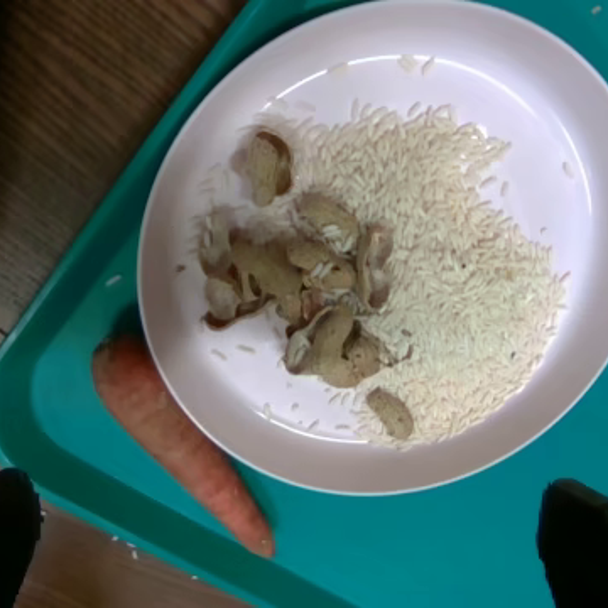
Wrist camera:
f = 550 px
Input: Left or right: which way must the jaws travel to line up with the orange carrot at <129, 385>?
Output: left
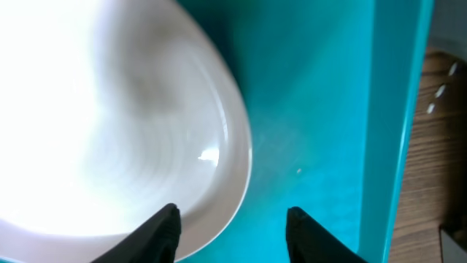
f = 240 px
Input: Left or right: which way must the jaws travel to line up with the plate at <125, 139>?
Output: left
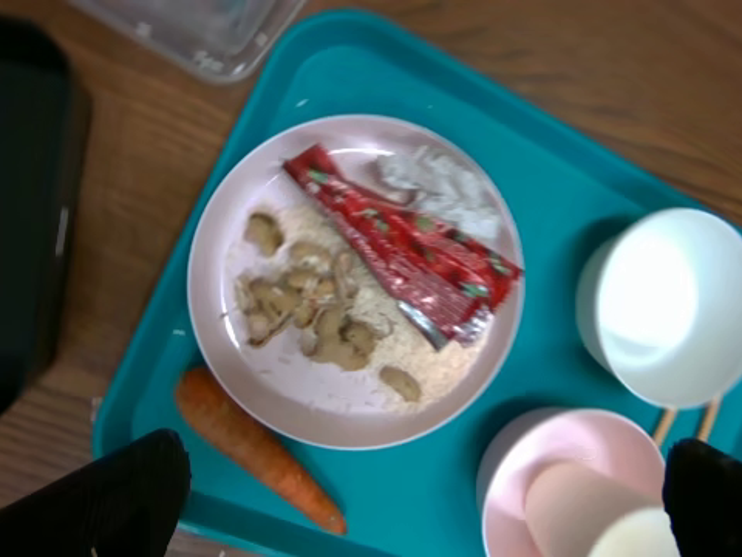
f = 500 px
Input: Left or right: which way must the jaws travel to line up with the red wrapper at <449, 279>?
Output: right
